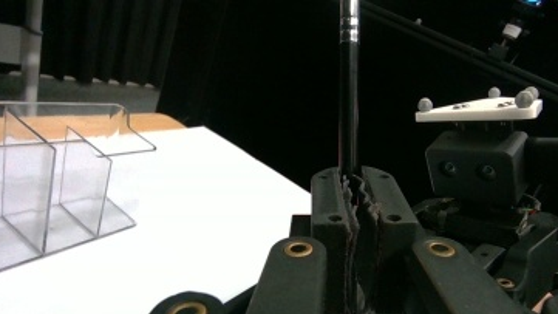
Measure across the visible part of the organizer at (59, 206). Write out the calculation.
Actual span ~ 11.5 cm
Opposite edges: (73, 104), (73, 245)
Span in pixels = 245 - 104 = 141 px
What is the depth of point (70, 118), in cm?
27.1
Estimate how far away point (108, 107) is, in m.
0.296
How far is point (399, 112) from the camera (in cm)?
111.9
